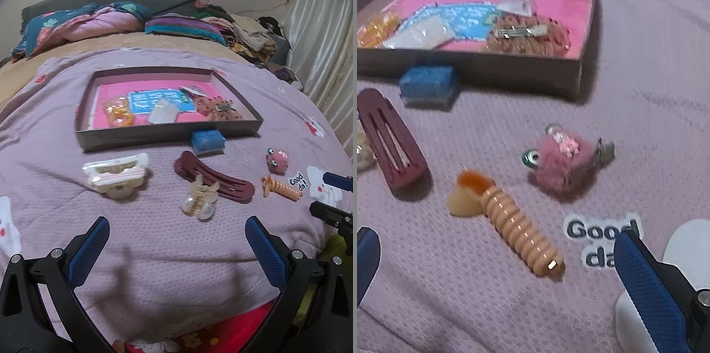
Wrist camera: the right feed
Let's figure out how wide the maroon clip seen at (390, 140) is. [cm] 3.3 centimetres
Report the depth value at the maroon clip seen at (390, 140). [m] 0.226 metres
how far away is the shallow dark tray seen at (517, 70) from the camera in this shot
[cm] 23.6 centimetres
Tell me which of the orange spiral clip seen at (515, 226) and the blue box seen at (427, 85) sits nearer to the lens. the orange spiral clip
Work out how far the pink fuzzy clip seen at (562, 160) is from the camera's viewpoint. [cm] 17.8 centimetres
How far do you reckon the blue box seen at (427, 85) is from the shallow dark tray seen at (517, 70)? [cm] 7.1 centimetres
